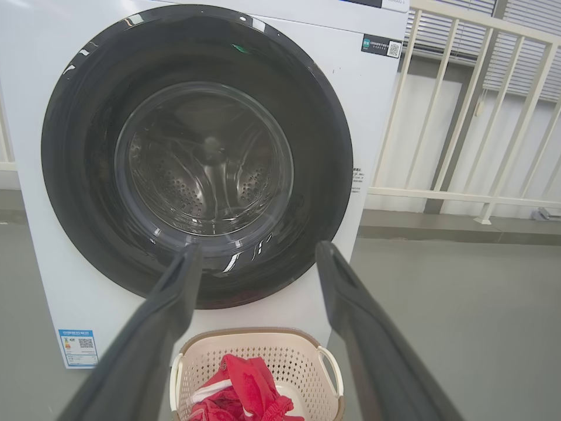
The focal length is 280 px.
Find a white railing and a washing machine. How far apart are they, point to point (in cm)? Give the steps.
White railing: pixel (495, 27), depth ~ 126.5 cm
Washing machine: pixel (197, 109), depth ~ 45.9 cm
Difference in the image plane ~ 141.8 cm
Depth difference = 126.5 - 45.9 = 80.6 cm
Straight-line distance = sqrt(difference in the image plane**2 + depth difference**2) = sqrt(141.8**2 + 80.6**2) = 163.1 cm
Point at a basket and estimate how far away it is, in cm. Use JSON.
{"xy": [288, 348], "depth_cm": 63.6}
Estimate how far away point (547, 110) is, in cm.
150.3
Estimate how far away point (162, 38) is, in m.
0.371
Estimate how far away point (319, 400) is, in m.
0.562
